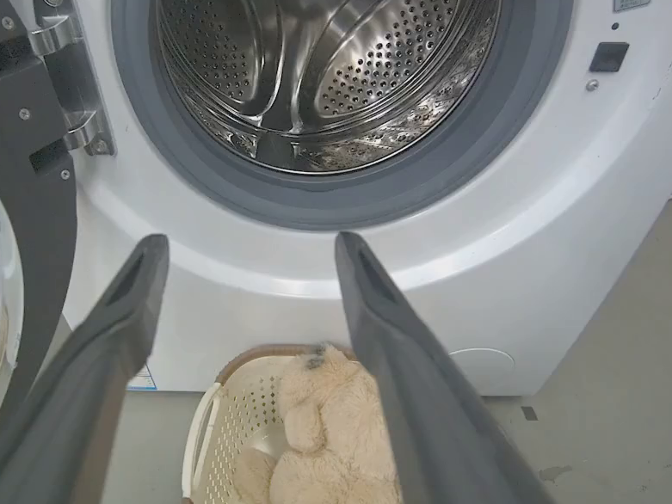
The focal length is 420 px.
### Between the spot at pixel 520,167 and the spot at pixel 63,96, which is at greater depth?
spot at pixel 520,167

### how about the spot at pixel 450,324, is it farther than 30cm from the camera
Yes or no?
Yes

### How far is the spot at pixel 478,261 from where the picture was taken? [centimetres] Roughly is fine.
44

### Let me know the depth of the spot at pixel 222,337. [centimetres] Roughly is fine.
51

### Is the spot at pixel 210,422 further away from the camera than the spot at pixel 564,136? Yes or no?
Yes

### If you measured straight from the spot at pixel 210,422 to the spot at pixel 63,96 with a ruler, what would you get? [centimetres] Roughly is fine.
36

